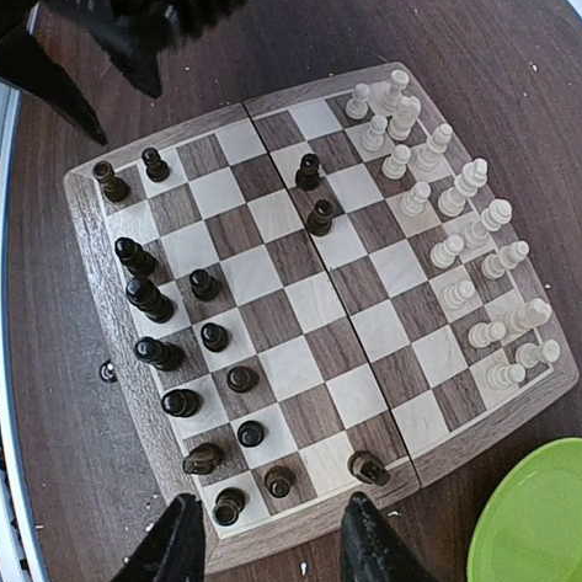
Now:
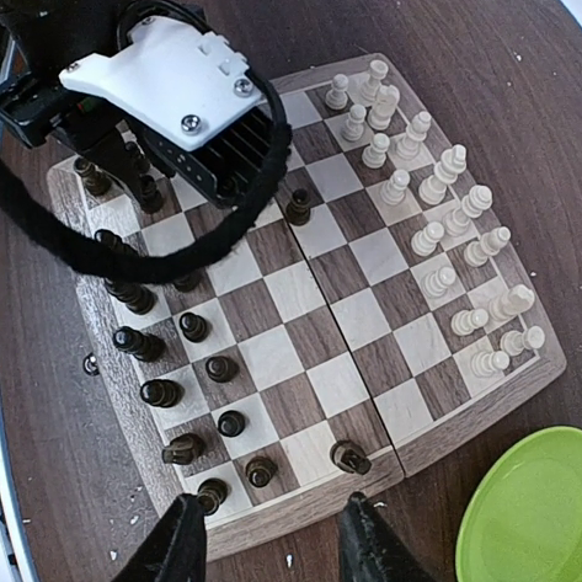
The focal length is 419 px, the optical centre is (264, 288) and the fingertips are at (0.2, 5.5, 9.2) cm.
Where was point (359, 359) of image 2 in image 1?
[378, 371]
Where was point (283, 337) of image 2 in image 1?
[303, 348]
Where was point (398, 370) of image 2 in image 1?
[415, 382]
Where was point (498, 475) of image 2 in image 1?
[510, 486]
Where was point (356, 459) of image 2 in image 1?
[375, 471]
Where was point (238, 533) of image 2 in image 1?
[255, 542]
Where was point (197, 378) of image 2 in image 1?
[216, 388]
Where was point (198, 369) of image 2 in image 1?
[218, 379]
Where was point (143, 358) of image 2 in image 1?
[162, 368]
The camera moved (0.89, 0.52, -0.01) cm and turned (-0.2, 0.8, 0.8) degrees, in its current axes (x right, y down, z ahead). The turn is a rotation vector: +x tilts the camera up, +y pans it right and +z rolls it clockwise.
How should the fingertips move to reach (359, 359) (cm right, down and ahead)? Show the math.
Match in image 1: (378, 371)
Lens distortion: too large to triangulate
Estimated depth ≈ 23.8 cm
Right of the camera ≈ 5.6 cm
Down from the camera ≈ 4.2 cm
Offset = (right, down, depth) − fingertips = (5.6, 4.2, 23.8) − (0.2, 5.5, 9.2) = (5.4, -1.3, 14.6) cm
Would closing now pinch that exact spot? no
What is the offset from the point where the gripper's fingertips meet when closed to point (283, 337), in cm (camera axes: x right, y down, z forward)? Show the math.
Match in image 1: (303, 348)
Lens distortion: small
Corrected for the turn = (303, 348) rotated by (0.2, -0.8, -0.8) degrees = (298, 346)
Parallax in x = 298 − 283 = 15 px
Pixels from centre = 298 − 264 = 34 px
Depth = (focal length × move right − pixels from centre × move ahead) / parallax = (419 × 0.89 − 34 × (-0.01)) / 15 = (372.91 − (-0.34)) / 15 = 373.25 / 15 = 24.9 cm
Right of the camera = (x − centre x) × depth / focal length = (283 − 264) × 24.9 / 419 = 1.1 cm
Down from the camera = (y − centre y) × depth / focal length = (337 − 288) × 24.9 / 419 = 2.9 cm
Offset = (right, down, depth) − fingertips = (1.1, 2.9, 24.9) − (0.2, 5.5, 9.2) = (0.9, -2.6, 15.7) cm
Would closing now pinch that exact spot? no
